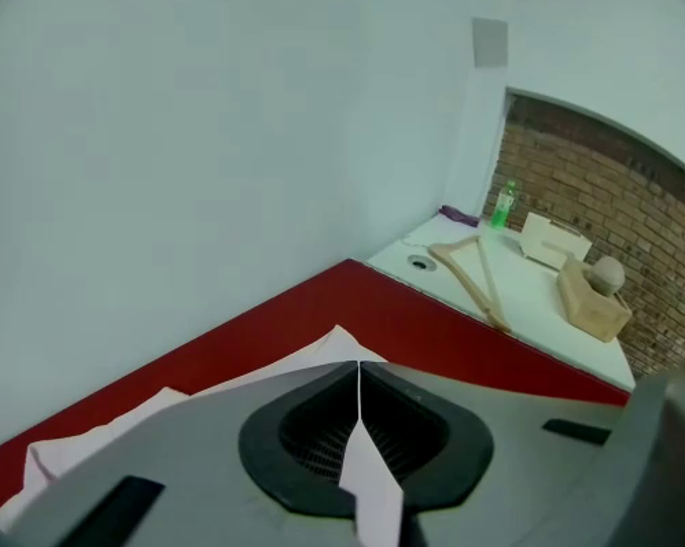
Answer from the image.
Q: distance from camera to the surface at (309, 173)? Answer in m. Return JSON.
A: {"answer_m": 0.256}
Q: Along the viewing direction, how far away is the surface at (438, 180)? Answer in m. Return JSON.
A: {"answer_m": 0.677}
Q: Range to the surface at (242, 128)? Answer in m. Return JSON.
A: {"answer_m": 0.167}
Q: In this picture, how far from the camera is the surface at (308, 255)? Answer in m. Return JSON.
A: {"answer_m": 0.321}
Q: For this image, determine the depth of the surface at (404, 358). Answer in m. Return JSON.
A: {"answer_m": 0.231}
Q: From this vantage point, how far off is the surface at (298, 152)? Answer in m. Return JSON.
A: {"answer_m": 0.228}
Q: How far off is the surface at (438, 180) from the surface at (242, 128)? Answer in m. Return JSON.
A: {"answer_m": 0.712}
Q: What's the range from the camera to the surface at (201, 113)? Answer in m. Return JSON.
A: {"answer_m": 0.133}
